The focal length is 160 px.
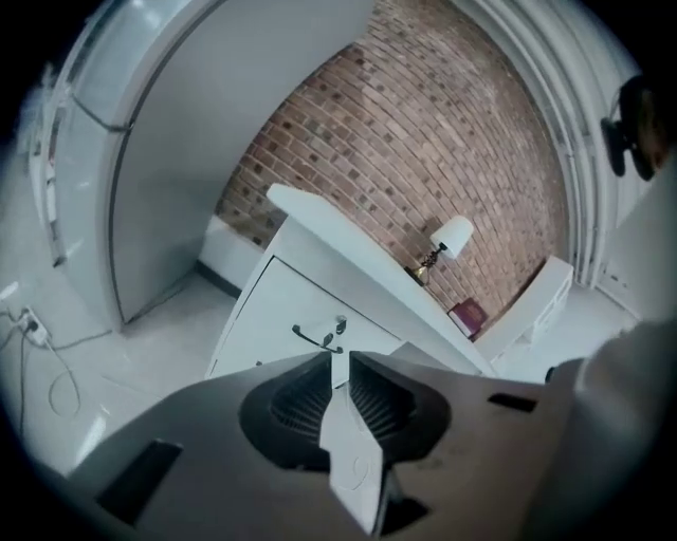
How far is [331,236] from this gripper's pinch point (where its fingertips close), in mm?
103

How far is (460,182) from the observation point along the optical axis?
636mm

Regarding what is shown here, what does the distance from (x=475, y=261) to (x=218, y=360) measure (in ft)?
4.37

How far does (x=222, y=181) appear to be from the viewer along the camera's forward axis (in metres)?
0.51

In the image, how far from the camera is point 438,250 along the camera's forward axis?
2.258ft

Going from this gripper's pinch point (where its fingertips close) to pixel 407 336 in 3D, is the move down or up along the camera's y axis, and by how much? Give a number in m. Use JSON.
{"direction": "down", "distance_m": 0.079}

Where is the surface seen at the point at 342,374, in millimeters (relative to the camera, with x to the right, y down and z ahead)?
(4, 255, 356)

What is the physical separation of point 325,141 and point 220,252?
2.362ft

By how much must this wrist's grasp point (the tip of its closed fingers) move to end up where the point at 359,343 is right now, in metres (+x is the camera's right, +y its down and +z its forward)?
(0.030, 0.092, 0.196)

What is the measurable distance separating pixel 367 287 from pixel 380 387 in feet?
0.59

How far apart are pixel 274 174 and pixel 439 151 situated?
2.531 ft

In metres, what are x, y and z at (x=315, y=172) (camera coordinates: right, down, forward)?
(-0.106, -0.430, 0.614)

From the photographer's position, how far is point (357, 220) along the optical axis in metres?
0.71

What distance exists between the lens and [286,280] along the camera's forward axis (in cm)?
23.8

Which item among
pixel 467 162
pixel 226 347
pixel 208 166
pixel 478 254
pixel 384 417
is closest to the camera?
pixel 384 417

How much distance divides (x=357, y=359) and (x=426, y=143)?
2.922 ft

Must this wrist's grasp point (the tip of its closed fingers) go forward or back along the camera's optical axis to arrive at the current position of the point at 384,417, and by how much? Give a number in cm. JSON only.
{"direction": "back", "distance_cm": 4.1}

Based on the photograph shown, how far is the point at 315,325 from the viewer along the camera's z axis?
280 mm

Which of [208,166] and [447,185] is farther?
[447,185]

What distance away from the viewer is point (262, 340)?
0.971 ft

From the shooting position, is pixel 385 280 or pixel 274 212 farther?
pixel 274 212

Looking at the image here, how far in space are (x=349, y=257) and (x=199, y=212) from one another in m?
0.70

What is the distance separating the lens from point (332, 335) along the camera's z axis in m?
0.29

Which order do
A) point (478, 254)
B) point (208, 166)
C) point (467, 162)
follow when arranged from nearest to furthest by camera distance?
1. point (208, 166)
2. point (467, 162)
3. point (478, 254)

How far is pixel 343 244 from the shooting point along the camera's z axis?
16.1cm

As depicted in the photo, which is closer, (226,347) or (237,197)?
(226,347)

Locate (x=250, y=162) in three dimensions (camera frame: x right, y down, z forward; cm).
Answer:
(-39.9, -48.9, 56.5)
